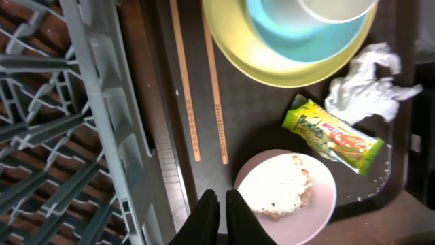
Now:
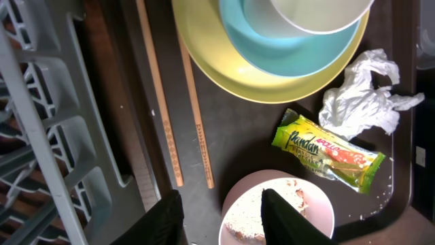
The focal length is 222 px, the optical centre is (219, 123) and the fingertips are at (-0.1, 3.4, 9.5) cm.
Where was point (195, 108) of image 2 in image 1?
[215, 89]
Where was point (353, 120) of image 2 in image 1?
[357, 106]
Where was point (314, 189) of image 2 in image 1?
[319, 167]
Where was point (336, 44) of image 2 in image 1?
[345, 34]
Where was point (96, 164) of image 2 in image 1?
[132, 131]
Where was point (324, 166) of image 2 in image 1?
[328, 148]
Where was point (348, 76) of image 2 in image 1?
[353, 66]
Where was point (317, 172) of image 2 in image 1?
[321, 153]
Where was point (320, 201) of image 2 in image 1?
[324, 179]
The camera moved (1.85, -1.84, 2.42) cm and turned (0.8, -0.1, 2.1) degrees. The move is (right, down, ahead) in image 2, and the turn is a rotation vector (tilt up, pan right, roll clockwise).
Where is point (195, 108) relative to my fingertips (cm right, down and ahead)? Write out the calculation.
Match in image 1: (215, 89)
Lens distortion: small
Corrected for the turn = (215, 89) rotated by (-0.8, 0.1, -2.1) degrees = (214, 92)
Disparity in x = 214 − 195 = 19 px
Pixels from centre = 214 − 219 = -5 px
Depth = (focal length × move right − pixels from centre × move ahead) ÷ disparity = (222 × 1.85 − (-5) × 2.42) ÷ 19 = (410.7 − (-12.1)) ÷ 19 = 422.8 ÷ 19 = 22.3 cm
Right of the camera = (x − centre x) × depth ÷ focal length = (195 − 219) × 22.3 ÷ 222 = -2.4 cm
Down from the camera = (y − centre y) × depth ÷ focal length = (108 − 123) × 22.3 ÷ 222 = -1.5 cm
From the fingertips = (right, down, depth) − fingertips = (-2.4, -1.5, 22.3) − (-0.1, 3.4, 9.5) = (-2.3, -4.9, 12.8) cm
Is that point where the fingertips would close? no
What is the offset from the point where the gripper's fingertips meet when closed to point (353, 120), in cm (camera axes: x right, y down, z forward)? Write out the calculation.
Match in image 1: (357, 106)
Lens distortion: small
Corrected for the turn = (357, 106) rotated by (-0.8, 0.1, -2.1) degrees = (357, 104)
Disparity in y = 104 − 120 = -16 px
Pixels from centre = 104 − 123 = -19 px
Depth = (focal length × move down − pixels from centre × move ahead) ÷ disparity = (222 × (-1.84) − (-19) × 2.42) ÷ (-16) = (-408.48 − (-45.98)) ÷ (-16) = -362.5 ÷ (-16) = 22.7 cm
Right of the camera ≈ 13.9 cm
Down from the camera ≈ -0.2 cm
From the fingertips = (right, down, depth) − fingertips = (13.9, -0.2, 22.7) − (-0.1, 3.4, 9.5) = (14.0, -3.6, 13.2) cm
Is that point where the fingertips would close? no
